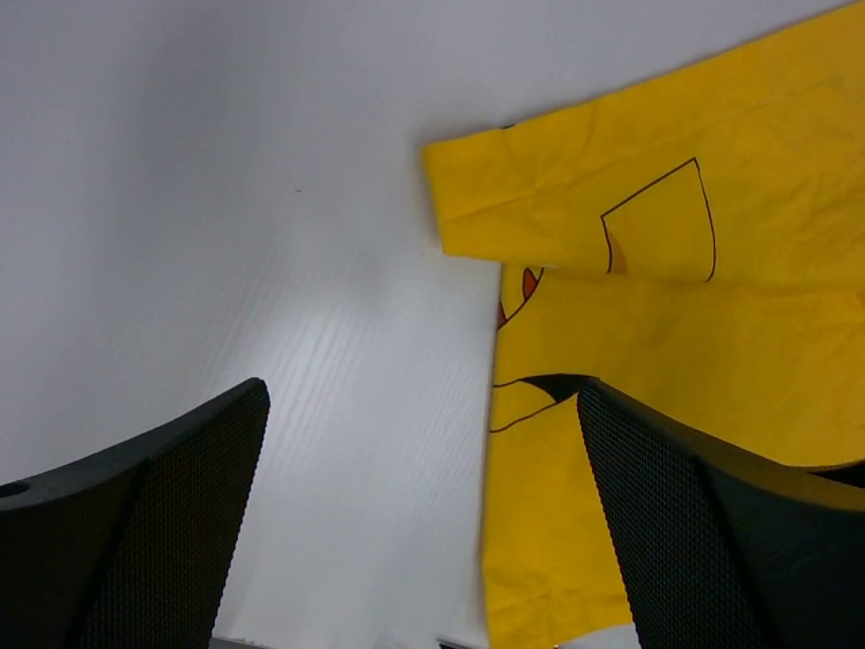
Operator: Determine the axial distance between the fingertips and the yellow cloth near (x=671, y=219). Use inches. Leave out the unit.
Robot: 8
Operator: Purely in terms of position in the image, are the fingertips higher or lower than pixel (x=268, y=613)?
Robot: higher
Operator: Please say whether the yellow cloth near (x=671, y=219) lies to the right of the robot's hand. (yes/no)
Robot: yes
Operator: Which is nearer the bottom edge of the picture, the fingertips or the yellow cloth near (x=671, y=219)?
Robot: the fingertips
